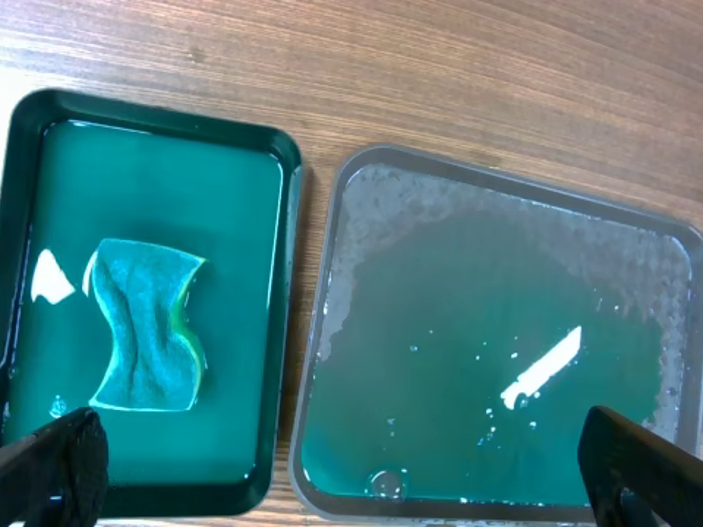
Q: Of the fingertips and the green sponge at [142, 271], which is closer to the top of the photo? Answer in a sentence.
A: The green sponge at [142, 271] is closer to the top edge than the fingertips.
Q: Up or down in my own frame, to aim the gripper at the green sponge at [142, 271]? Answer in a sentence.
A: It's down in the gripper's frame.
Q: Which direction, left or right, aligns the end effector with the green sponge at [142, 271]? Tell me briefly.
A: Left, that's it.
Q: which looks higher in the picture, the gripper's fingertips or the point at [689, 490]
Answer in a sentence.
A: In the picture, the gripper's fingertips appear higher than the point at [689, 490].
